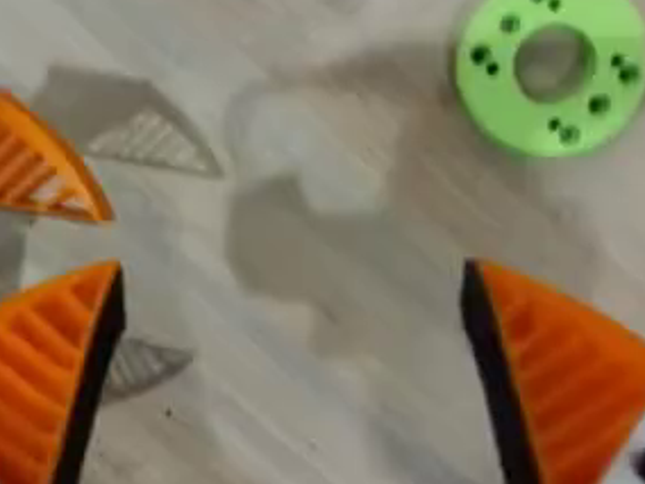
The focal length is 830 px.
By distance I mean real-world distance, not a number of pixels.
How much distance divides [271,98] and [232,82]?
0.021 meters

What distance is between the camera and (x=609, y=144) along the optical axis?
421 mm

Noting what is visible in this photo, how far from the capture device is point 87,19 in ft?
1.380

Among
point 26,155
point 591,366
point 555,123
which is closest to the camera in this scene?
point 591,366

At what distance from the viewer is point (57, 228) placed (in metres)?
0.444

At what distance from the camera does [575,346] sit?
157 mm

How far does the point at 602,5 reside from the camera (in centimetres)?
38.9

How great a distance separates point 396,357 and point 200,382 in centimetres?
10.8

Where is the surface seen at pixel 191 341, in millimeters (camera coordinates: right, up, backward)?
(-72, -55, -453)

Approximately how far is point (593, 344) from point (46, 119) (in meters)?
0.348

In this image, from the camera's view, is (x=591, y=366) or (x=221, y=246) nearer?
(x=591, y=366)

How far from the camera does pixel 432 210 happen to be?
43.2 centimetres

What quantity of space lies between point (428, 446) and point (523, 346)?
31.3 cm

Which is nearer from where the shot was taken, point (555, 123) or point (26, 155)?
point (26, 155)

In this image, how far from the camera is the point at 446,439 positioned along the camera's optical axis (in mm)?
456

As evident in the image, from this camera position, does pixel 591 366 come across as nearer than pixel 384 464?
Yes

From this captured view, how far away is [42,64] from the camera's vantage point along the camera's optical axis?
42.7cm

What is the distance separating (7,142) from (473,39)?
0.226 meters

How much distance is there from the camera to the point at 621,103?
397 millimetres

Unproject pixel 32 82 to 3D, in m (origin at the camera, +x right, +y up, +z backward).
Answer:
(-0.153, 0.084, -0.429)

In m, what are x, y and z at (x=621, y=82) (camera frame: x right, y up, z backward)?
(0.141, 0.076, -0.402)

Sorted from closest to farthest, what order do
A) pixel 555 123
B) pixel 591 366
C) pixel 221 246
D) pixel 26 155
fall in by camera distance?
pixel 591 366 → pixel 26 155 → pixel 555 123 → pixel 221 246

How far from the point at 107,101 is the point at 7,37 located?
0.203 ft
